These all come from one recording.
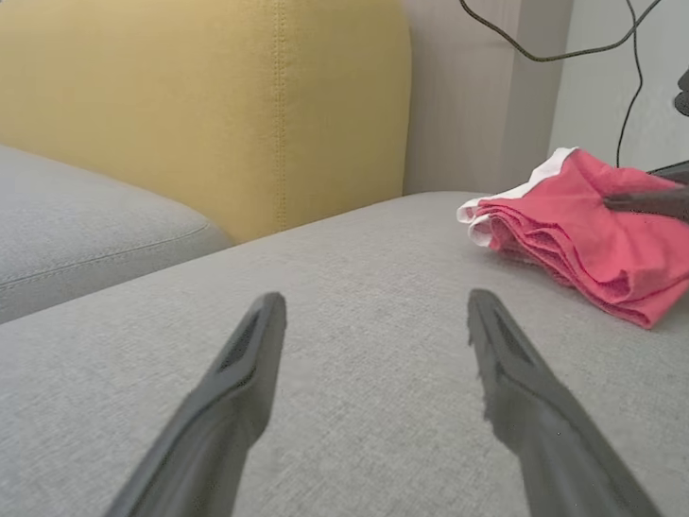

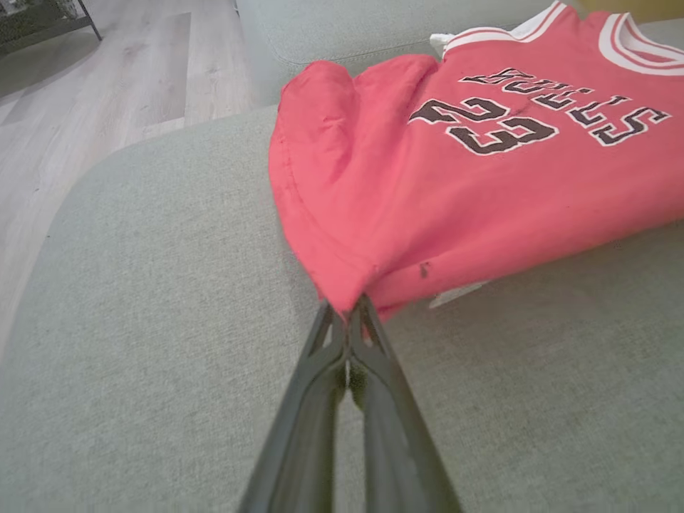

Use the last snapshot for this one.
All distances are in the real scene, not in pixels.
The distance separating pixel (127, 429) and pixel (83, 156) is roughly 1.11 metres.
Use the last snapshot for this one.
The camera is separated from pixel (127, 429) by 0.18 metres.
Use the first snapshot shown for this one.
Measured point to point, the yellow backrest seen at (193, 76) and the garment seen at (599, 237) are 0.52 metres apart.
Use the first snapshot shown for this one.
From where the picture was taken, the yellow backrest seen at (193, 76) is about 0.60 metres away.
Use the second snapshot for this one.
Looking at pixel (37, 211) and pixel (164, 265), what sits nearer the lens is pixel (164, 265).
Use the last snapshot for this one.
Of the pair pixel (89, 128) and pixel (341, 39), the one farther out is pixel (89, 128).
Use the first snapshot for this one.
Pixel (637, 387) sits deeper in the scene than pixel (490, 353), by 0.13 metres.
